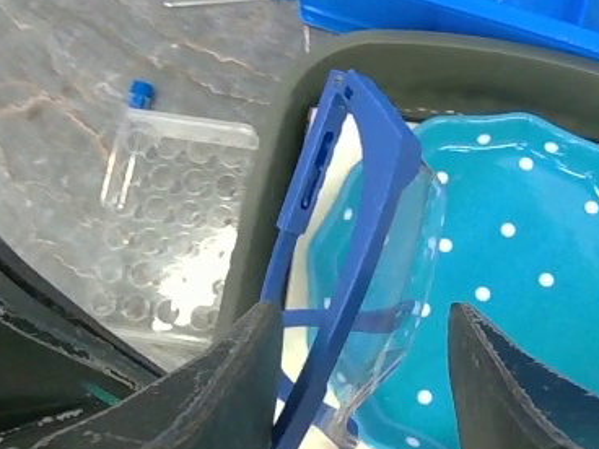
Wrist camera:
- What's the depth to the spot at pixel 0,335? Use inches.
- Somewhere near 5.7 inches.
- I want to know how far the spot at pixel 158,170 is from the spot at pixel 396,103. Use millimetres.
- The distance is about 154 millimetres.
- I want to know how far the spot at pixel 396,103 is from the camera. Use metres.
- Close to 0.401 metres.
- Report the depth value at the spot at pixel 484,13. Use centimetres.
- Around 32.3 centimetres.
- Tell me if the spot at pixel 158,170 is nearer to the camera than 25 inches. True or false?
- True.
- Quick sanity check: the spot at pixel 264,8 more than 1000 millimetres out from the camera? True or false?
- False.
